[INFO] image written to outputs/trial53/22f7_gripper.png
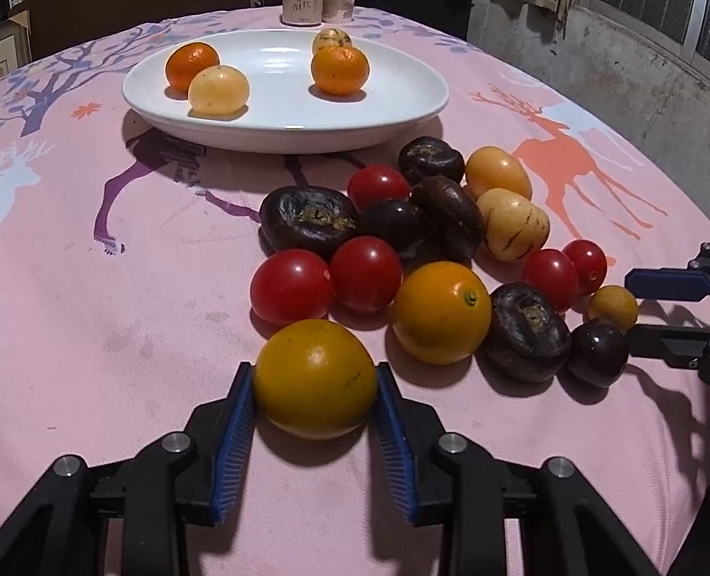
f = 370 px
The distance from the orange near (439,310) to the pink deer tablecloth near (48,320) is 160 millimetres.
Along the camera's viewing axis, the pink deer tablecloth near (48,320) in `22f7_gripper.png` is 120 millimetres out.
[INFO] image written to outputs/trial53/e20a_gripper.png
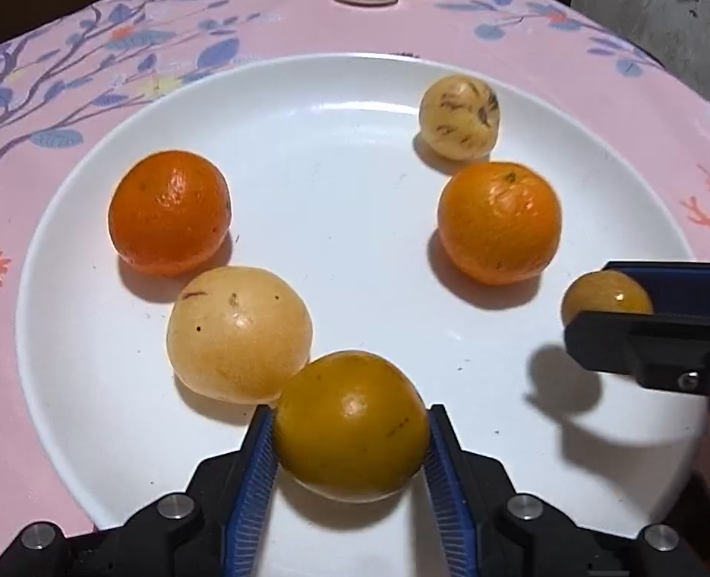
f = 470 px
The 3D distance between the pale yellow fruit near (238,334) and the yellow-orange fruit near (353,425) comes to 43 millimetres.
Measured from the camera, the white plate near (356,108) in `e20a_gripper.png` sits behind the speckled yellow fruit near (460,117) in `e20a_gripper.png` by 38 millimetres.
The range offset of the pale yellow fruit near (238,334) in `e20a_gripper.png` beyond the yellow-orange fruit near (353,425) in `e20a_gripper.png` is 25 millimetres.
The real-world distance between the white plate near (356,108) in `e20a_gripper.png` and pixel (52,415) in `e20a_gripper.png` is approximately 202 millimetres.
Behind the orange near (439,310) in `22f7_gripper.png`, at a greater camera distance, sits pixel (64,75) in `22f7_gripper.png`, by 189 millimetres.
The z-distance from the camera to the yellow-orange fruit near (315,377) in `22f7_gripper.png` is 96 millimetres.
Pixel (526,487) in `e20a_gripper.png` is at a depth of 128 millimetres.
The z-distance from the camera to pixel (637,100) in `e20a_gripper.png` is 300 millimetres.
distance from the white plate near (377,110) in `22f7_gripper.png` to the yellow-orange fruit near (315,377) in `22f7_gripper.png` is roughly 238 millimetres
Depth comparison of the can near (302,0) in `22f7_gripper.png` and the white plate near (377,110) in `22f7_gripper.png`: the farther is the can.
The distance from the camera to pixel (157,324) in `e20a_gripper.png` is 155 millimetres.
